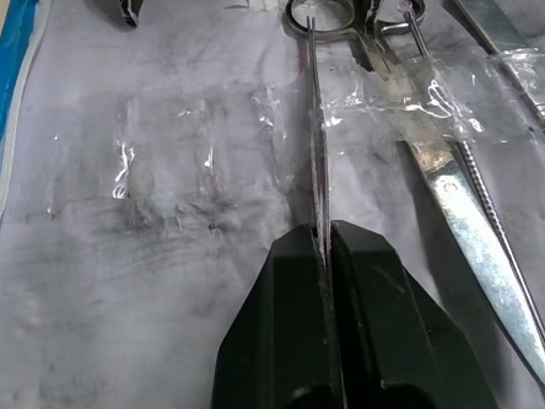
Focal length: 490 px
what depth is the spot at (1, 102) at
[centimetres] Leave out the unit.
13.3
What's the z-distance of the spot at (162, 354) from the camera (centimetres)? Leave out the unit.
9.4
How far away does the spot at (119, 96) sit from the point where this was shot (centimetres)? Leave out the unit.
13.0
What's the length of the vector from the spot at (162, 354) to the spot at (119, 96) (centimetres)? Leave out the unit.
7.1
